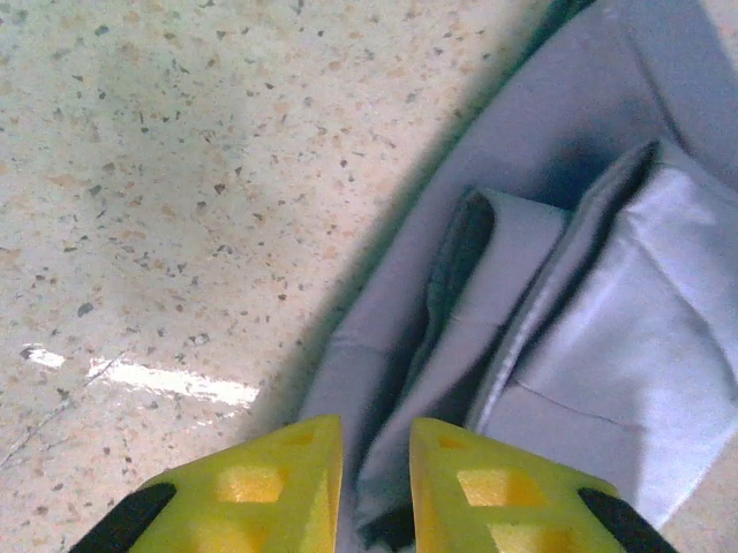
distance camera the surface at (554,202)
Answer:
15.9 centimetres
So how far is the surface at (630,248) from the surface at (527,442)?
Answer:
7.6 centimetres
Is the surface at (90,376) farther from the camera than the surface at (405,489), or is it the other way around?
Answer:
The surface at (405,489)
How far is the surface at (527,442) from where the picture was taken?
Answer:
16.1 centimetres
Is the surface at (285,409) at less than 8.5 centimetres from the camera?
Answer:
No
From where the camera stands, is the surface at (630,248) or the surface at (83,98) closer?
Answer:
The surface at (83,98)
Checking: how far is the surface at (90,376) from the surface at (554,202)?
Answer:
15.9 centimetres
